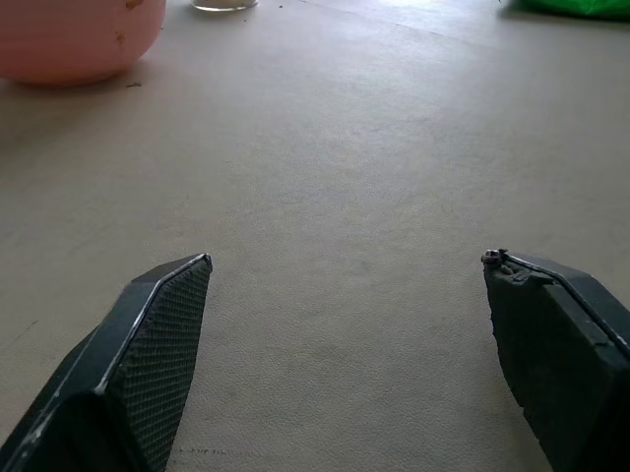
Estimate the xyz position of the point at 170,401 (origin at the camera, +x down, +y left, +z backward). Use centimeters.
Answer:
(2.9, 2.6, -7.3)

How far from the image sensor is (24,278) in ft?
0.376

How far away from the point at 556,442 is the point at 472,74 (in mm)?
203

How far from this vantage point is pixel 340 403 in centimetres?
9.0

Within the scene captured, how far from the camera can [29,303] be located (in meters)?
0.109

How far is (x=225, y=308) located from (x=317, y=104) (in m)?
0.121

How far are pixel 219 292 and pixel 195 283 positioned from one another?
2.6 centimetres

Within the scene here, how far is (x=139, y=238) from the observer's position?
12.7 centimetres

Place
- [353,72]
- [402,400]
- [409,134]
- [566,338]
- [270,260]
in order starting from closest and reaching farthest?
[566,338] < [402,400] < [270,260] < [409,134] < [353,72]

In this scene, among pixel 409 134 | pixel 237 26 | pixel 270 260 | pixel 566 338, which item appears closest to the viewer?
pixel 566 338

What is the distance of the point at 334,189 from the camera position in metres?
0.145

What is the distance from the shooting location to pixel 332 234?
128 mm

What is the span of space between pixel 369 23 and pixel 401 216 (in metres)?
0.208

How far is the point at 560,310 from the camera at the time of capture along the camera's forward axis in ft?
0.222

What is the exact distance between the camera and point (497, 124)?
17.8 centimetres

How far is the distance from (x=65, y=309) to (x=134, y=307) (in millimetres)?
53

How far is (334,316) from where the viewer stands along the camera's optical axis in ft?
0.349

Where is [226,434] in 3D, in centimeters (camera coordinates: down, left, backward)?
(4.2, 1.8, -8.6)

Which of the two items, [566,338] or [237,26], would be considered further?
[237,26]

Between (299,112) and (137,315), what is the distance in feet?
0.461

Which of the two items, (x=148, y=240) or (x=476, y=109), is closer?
(x=148, y=240)

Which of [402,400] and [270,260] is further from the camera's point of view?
[270,260]

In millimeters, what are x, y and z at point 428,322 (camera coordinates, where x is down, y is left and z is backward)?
(21, -31, -105)
